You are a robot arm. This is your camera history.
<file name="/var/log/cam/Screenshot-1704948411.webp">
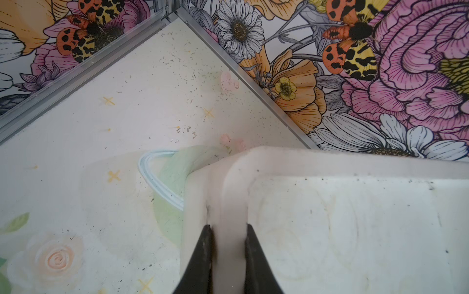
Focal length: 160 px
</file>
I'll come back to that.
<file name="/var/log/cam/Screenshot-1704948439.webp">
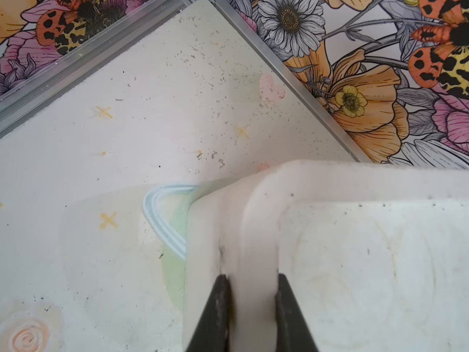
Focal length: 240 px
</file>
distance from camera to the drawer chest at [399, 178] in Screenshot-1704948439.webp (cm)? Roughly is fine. 9
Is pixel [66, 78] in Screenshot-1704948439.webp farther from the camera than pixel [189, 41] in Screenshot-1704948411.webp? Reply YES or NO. NO
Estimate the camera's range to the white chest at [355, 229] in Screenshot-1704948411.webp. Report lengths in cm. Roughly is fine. 14
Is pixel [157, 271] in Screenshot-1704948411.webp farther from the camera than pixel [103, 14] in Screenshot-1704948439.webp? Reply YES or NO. NO
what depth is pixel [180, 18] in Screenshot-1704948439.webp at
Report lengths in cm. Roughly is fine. 39
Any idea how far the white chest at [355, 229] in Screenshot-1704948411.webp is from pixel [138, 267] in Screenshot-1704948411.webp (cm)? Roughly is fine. 33
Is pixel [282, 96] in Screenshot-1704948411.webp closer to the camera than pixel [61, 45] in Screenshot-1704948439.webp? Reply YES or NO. NO
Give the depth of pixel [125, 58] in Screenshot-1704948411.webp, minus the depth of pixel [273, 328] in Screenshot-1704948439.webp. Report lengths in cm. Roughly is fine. 27
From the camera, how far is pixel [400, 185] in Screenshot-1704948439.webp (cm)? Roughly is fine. 9
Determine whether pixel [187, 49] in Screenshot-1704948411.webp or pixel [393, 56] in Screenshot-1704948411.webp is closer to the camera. pixel [393, 56] in Screenshot-1704948411.webp
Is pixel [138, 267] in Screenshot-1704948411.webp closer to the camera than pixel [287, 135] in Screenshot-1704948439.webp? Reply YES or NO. YES
